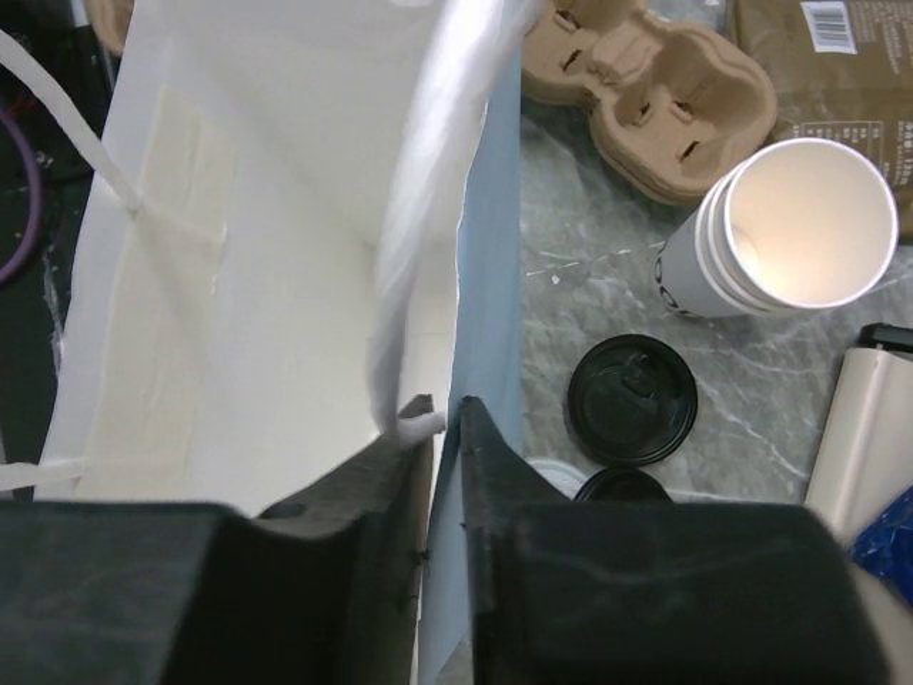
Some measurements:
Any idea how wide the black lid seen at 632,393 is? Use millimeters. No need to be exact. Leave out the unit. 90
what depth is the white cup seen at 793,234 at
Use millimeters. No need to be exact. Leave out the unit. 310
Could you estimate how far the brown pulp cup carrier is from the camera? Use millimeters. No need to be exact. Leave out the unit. 409
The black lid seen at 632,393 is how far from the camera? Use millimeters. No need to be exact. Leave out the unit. 406
